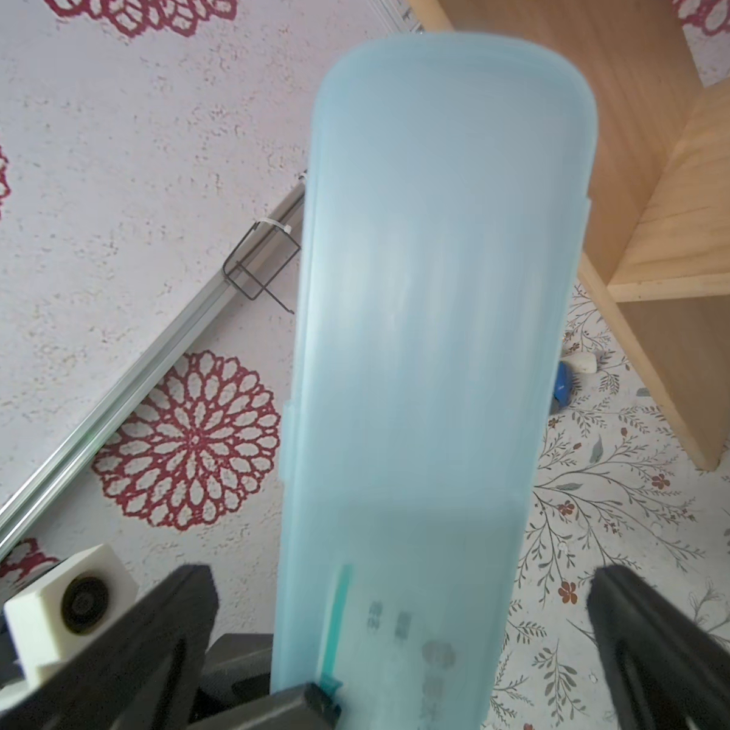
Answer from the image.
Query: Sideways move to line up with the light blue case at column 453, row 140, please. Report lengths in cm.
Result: 1.2 cm to the right
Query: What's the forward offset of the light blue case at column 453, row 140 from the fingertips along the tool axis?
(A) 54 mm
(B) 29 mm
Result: A
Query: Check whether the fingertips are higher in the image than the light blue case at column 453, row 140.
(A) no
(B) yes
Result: A
